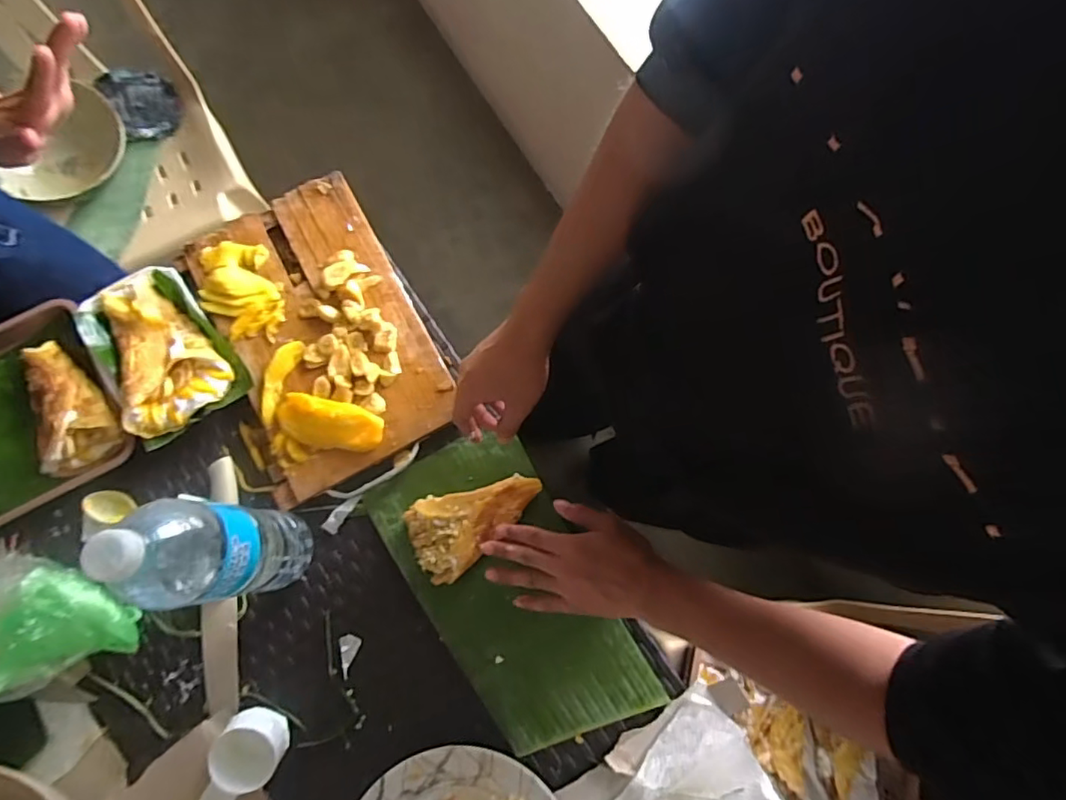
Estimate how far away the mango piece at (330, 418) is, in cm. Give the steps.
Edge pixels: (276, 413), (383, 437)
True size ≈ 11.8 cm
Size in pixels = √((383 − 276)² + (437 − 413)²) = 110 px
Focal length ≈ 570 px
Distance from the camera = focal length × true size ÷ size in pixels = 570 × 11.8 ÷ 110 = 61.1 cm
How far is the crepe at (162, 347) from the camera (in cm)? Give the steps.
Edge pixels: (112, 284), (195, 421)
True size ≈ 17.6 cm
Size in pixels = √((195 − 112)² + (421 − 284)²) = 160 px
Distance from the camera = focal length × true size ÷ size in pixels = 570 × 17.6 ÷ 160 = 62.7 cm
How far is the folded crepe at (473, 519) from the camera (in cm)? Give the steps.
Edge pixels: (430, 582), (539, 479)
True size ≈ 15.7 cm
Size in pixels = √((539 − 430)² + (582 − 479)²) = 150 px
Distance from the camera = focal length × true size ÷ size in pixels = 570 × 15.7 ÷ 150 = 59.7 cm
